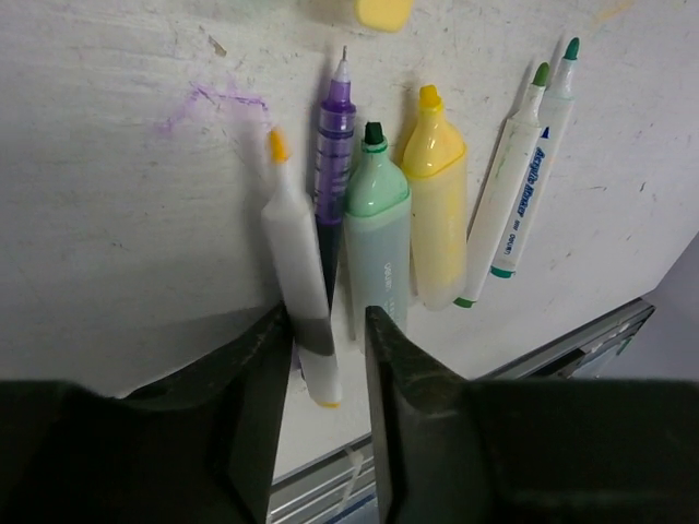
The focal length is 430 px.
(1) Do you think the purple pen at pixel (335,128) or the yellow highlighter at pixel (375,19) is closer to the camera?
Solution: I'd say the yellow highlighter.
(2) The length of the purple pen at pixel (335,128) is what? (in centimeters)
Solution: Maybe 7 cm.
